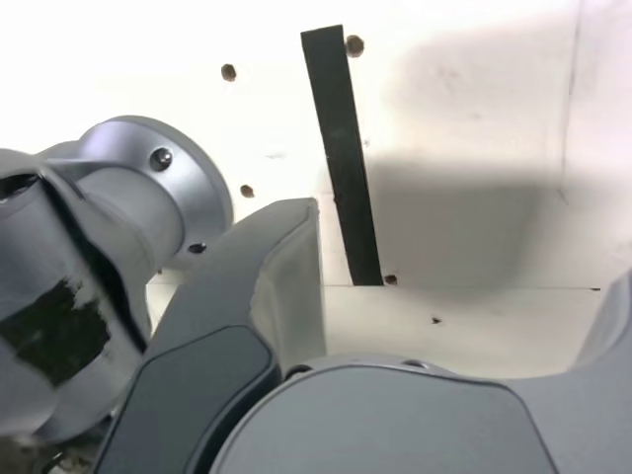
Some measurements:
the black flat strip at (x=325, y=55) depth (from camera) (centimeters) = 17.7
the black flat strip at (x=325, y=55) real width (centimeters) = 1.9
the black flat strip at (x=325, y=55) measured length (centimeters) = 14.8
